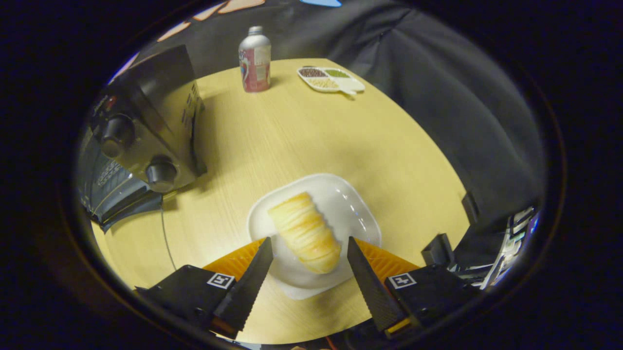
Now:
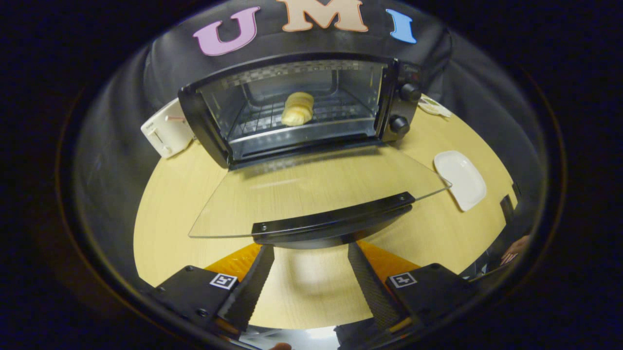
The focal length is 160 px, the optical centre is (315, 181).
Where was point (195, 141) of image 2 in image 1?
out of view
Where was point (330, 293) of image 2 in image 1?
out of view
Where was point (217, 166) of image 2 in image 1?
out of view
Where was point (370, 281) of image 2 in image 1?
on the gripper
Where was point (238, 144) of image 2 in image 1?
out of view
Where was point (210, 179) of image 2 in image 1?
out of view
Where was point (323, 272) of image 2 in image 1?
out of view
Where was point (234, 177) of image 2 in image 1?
out of view
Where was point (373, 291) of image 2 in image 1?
on the gripper
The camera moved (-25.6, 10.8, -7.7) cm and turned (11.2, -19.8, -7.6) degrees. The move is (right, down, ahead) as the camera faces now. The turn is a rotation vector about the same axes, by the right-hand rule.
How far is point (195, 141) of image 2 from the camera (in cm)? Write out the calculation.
In image 1: out of view, so can't triangulate
Estimated depth ≈ 35.0 cm
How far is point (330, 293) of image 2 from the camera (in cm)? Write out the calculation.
In image 1: out of view, so can't triangulate
Estimated depth ≈ 14.6 cm
